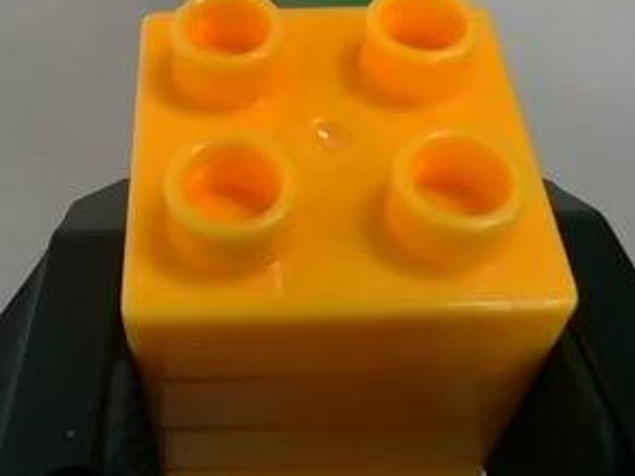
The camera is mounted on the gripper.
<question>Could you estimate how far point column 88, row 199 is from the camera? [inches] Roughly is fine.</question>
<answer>3 in</answer>
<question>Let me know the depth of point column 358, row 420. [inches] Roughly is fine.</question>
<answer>3 in</answer>
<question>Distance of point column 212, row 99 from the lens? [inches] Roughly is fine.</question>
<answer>3 in</answer>
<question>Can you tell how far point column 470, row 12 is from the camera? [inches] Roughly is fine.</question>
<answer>3 in</answer>
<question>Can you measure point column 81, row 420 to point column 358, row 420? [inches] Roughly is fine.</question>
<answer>1 in</answer>
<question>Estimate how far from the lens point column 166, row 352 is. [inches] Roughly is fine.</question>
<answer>3 in</answer>
